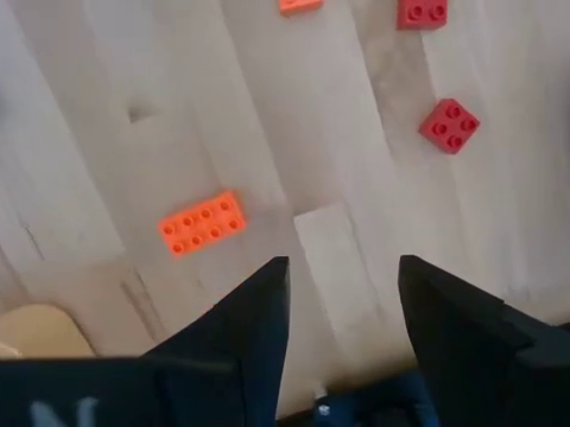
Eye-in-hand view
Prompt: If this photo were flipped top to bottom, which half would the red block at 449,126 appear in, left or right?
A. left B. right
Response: B

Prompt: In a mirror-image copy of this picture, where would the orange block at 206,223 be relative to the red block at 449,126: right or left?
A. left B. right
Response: B

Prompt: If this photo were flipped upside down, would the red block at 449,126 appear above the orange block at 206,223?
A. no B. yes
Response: A

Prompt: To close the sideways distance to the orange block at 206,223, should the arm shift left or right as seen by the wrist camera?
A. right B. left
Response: B

